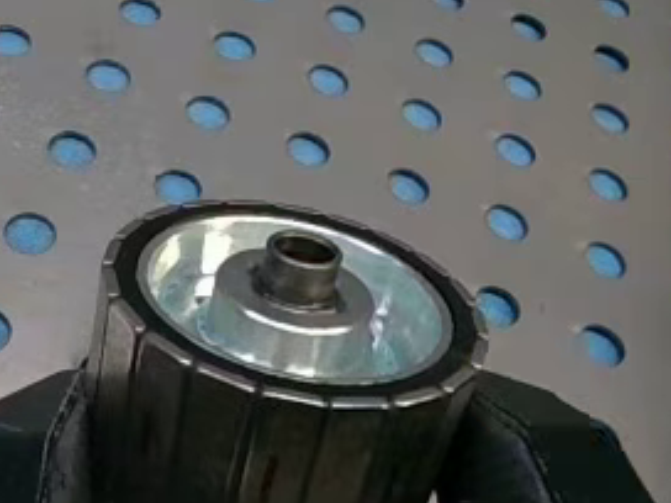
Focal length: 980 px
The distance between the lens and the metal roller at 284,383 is 0.085m.
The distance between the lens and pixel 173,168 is 0.137m.
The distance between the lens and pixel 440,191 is 0.152m.
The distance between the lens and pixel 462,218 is 0.150m.
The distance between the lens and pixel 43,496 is 0.072m.
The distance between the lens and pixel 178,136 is 0.141m.
